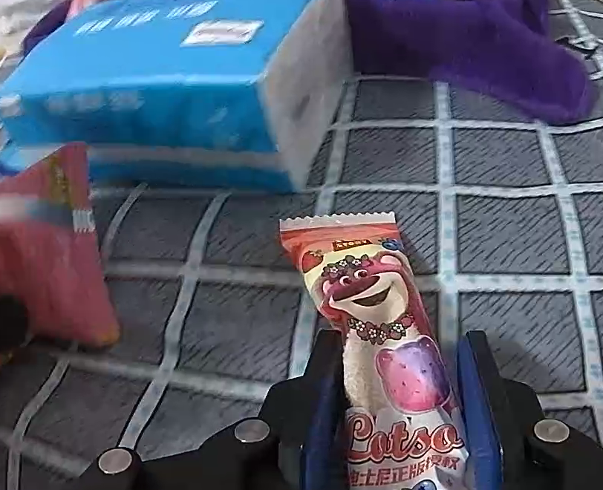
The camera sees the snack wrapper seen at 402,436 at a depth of nine centimetres.
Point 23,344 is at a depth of fourteen centimetres.
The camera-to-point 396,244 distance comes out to thirteen centimetres.
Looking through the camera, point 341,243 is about thirteen centimetres away.
